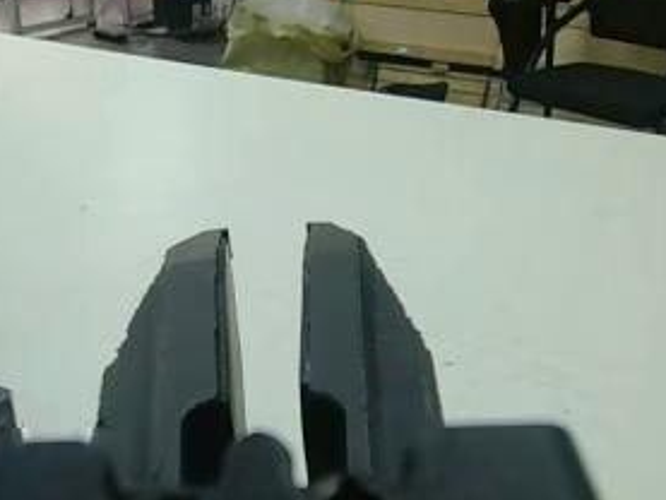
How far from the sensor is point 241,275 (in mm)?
354

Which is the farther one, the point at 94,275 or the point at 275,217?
the point at 275,217

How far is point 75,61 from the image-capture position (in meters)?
0.758

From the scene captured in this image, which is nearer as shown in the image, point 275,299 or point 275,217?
point 275,299

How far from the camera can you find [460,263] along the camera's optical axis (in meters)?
0.386

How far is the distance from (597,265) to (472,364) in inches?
5.26

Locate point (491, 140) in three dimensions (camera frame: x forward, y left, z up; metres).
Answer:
(0.592, -0.127, 0.088)

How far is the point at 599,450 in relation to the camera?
10.08 inches

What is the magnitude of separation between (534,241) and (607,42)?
226.1 cm

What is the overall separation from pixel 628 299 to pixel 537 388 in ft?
0.345

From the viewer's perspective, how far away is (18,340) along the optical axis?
287 mm

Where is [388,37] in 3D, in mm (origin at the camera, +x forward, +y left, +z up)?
(2759, -206, 805)

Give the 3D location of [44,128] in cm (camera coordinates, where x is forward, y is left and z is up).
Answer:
(54.6, 22.5, 9.5)

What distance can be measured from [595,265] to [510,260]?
4.5cm

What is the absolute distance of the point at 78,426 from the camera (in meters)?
0.242

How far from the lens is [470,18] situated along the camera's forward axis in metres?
2.621

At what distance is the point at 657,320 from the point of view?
1.132 ft

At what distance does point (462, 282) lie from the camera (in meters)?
0.364

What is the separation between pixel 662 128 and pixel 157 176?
1864 millimetres

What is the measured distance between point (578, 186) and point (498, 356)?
0.799 ft
